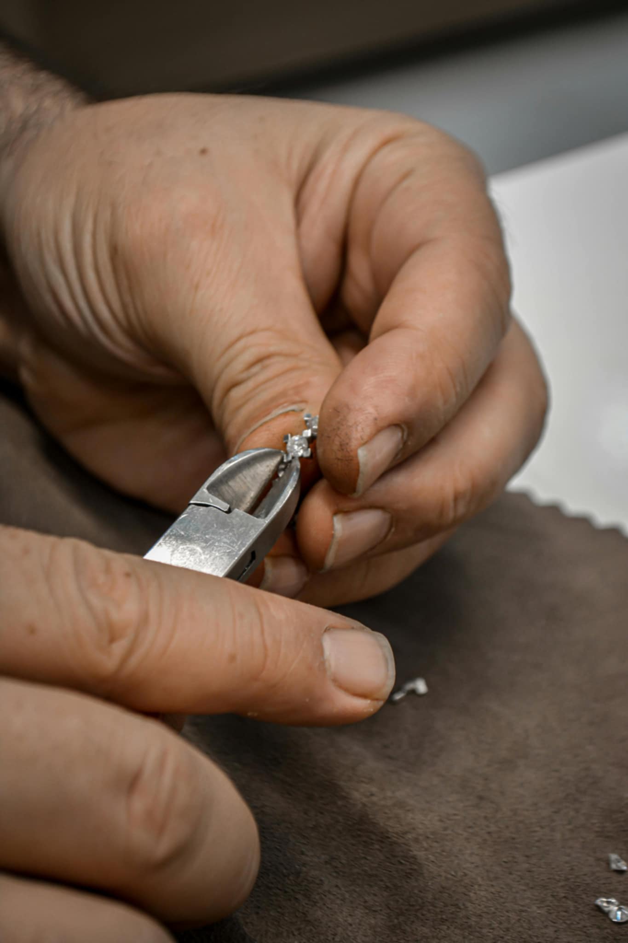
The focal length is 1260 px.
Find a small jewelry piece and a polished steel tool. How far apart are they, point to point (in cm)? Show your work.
Small jewelry piece: pixel (301, 441), depth: about 21.3 cm
Polished steel tool: pixel (237, 512), depth: about 19.9 cm
Offset in the image plane: about 1.5 cm
Depth offset = 21.3 - 19.9 = 1.4 cm
Total distance = sqrt(offset in the image plane^2 + depth offset^2) = sqrt(1.5^2 + 1.4^2) = 2.1 cm
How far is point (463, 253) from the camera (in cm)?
22.9
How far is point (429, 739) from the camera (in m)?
0.228
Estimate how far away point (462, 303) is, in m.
0.221
